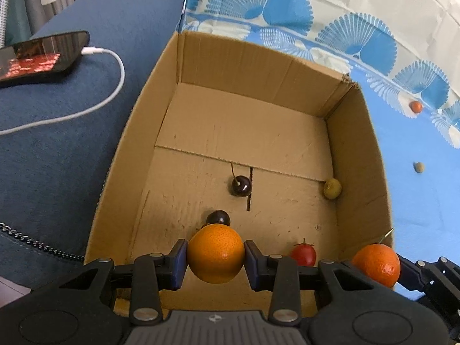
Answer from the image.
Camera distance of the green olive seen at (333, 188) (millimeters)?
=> 302 mm, roughly.
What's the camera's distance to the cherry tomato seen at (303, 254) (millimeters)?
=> 253 mm or so.
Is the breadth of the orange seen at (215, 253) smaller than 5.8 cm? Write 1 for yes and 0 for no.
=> 1
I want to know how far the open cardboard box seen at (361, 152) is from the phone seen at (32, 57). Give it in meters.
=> About 0.418 m apart.
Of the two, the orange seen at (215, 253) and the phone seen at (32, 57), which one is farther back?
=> The phone, by depth.
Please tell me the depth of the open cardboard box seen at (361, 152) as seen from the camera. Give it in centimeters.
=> The camera is 27.7 cm from the open cardboard box seen at (361, 152).
